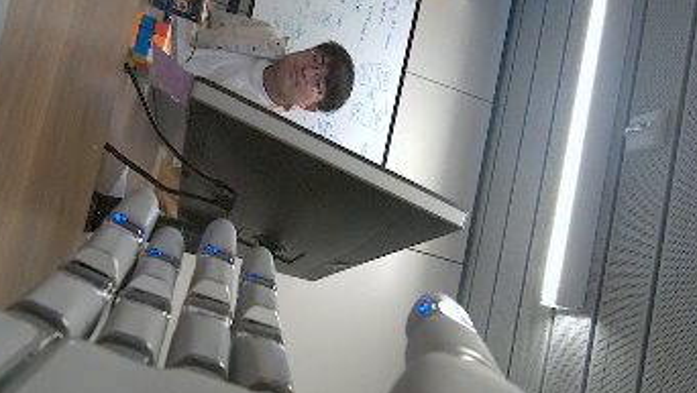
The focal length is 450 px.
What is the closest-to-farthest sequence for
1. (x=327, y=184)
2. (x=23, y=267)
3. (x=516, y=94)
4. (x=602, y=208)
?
(x=23, y=267), (x=327, y=184), (x=602, y=208), (x=516, y=94)

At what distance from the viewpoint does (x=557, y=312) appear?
190.7 centimetres

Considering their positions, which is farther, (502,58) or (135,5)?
(502,58)

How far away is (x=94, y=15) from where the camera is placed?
362 millimetres

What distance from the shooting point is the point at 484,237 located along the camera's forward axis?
2.50 metres

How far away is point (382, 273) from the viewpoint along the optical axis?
240.1cm

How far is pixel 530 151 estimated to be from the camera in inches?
94.06

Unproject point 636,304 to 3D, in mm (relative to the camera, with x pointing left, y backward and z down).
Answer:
(-947, -1626, 346)

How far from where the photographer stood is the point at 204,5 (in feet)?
2.37

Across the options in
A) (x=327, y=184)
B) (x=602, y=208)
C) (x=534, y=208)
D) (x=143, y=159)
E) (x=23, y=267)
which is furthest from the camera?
(x=534, y=208)

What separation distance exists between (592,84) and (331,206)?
1697mm

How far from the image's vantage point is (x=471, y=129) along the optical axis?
279.6cm

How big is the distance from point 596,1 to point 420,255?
4.057ft

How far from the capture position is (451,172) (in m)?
2.72

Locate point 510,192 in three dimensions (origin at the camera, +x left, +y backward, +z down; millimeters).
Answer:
(-794, -2429, -1)

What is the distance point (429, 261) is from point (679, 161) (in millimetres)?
1117

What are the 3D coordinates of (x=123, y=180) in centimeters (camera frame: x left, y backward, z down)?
(36.1, -68.7, -2.4)

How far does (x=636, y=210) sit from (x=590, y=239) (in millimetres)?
172

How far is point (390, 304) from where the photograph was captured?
238.5cm

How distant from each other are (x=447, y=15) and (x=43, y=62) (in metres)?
2.82

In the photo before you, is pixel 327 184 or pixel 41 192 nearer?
pixel 41 192

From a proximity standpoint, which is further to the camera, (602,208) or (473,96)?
(473,96)

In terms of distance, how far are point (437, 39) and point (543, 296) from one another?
156.4 cm
